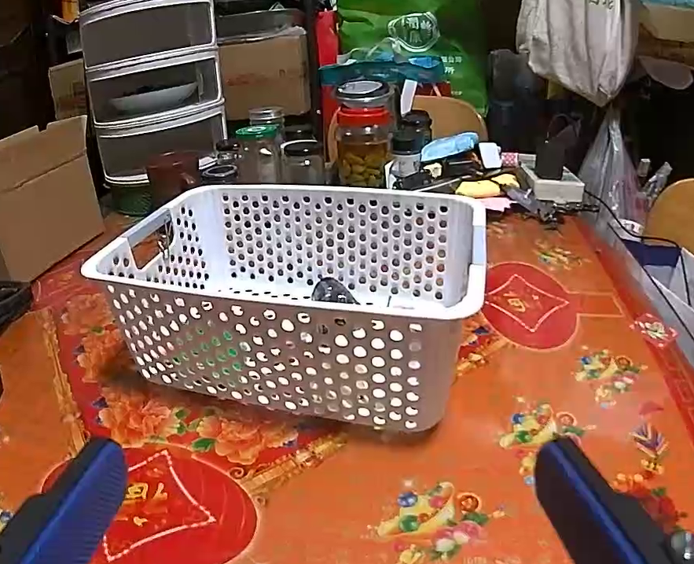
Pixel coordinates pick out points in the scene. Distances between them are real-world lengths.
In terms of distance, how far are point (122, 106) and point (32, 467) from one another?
62.7 cm

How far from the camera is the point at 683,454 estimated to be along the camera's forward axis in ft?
1.01

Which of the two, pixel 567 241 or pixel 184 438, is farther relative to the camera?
pixel 567 241

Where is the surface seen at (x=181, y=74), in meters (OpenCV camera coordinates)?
(-0.273, -0.348, 0.720)

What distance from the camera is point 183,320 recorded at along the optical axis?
330mm

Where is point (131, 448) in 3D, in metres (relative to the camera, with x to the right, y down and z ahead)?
(-0.174, 0.134, 0.347)

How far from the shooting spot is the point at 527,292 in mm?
528

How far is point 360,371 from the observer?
316 millimetres

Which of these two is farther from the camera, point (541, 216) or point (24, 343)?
point (541, 216)

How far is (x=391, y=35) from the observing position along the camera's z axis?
1.11m

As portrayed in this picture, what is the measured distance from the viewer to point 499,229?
67.5 centimetres

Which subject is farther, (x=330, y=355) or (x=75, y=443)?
(x=75, y=443)

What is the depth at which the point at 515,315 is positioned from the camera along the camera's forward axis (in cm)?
48.9

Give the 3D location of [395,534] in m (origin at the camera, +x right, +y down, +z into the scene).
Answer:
(0.033, 0.163, 0.282)

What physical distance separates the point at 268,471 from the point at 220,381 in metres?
0.08

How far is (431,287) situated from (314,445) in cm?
21.1

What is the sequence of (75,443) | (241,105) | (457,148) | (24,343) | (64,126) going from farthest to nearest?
(241,105)
(457,148)
(64,126)
(24,343)
(75,443)

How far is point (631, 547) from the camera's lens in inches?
2.43

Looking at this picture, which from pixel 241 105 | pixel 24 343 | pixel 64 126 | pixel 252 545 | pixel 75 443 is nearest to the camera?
pixel 252 545

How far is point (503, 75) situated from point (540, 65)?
0.34 meters

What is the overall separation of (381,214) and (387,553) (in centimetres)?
31.2

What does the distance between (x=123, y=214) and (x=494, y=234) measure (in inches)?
24.78

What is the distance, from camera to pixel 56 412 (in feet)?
1.25
